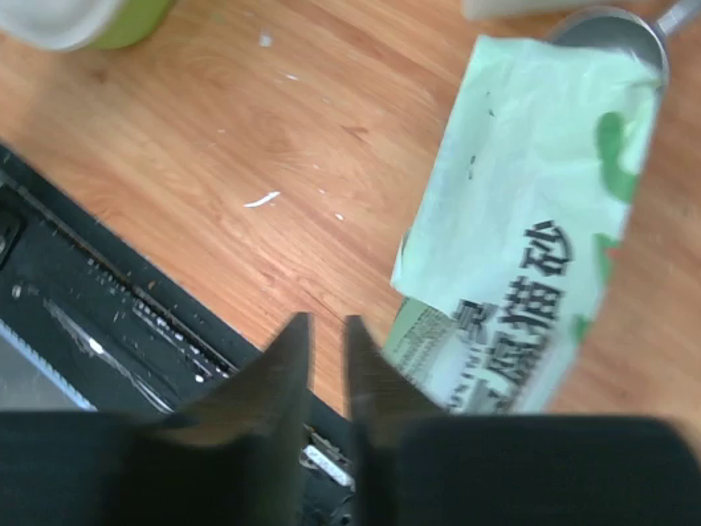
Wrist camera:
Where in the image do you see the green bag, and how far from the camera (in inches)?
(526, 198), 10 inches

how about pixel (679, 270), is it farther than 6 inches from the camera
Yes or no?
yes

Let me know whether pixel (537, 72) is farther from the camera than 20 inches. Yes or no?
no

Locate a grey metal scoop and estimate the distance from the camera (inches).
(619, 32), 12 inches

